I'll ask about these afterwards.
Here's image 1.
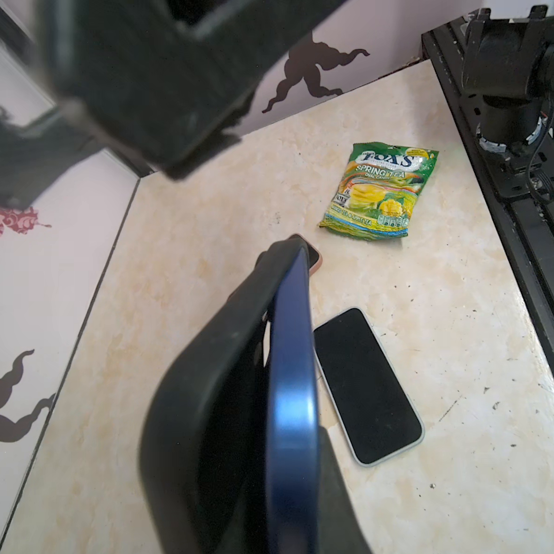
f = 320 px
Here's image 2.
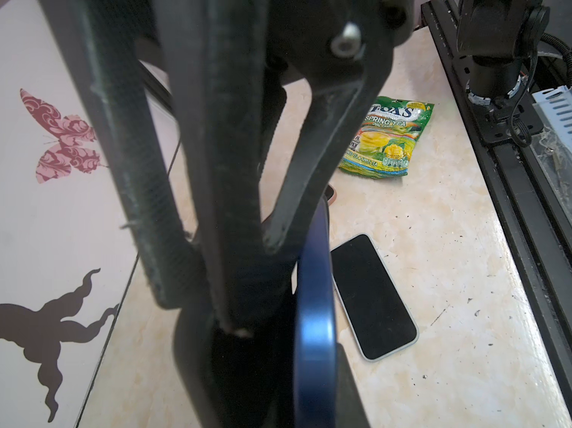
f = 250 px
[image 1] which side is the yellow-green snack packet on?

Right.

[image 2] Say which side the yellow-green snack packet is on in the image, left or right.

Right.

